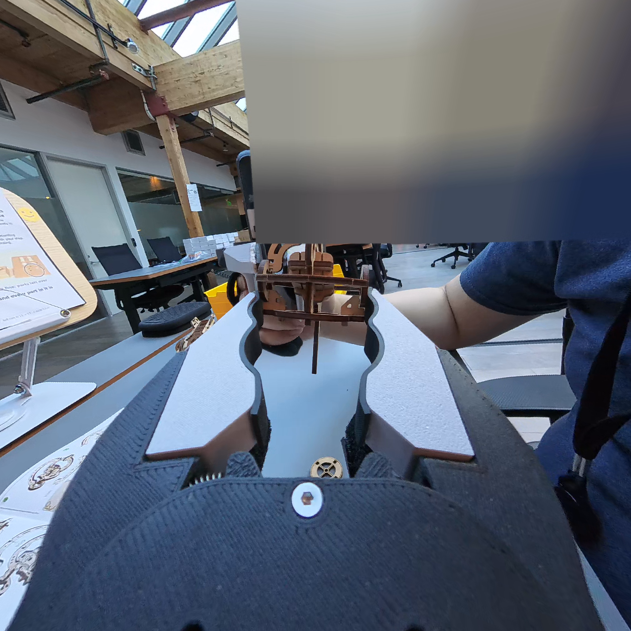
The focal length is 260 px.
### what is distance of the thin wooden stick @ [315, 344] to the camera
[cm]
16.0 cm

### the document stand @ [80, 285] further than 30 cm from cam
yes

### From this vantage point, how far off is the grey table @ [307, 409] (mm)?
333 mm

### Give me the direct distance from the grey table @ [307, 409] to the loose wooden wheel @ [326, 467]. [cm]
8.9 cm

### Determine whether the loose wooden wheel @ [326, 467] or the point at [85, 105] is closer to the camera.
the loose wooden wheel @ [326, 467]

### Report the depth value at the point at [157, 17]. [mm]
3641 mm

